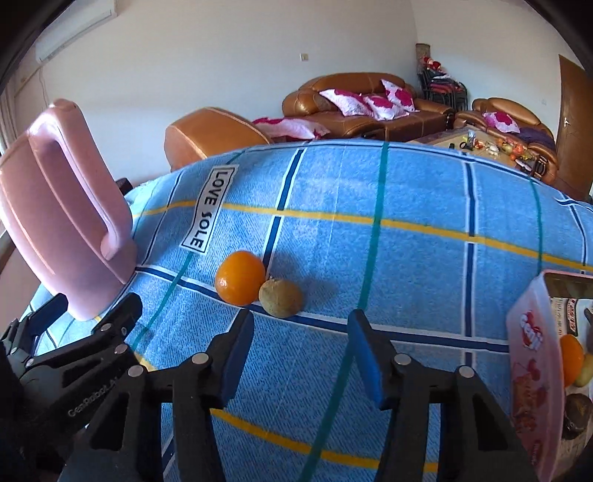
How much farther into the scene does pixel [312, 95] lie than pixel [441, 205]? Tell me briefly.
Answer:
1.65 meters farther.
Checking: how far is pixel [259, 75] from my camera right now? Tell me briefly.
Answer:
1.69 meters or so.
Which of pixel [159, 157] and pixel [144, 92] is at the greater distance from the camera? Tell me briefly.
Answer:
The farther one is pixel [159, 157].
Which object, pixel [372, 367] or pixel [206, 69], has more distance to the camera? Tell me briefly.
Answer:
Pixel [206, 69].
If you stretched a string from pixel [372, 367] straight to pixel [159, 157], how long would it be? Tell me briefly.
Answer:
roughly 2.22 meters
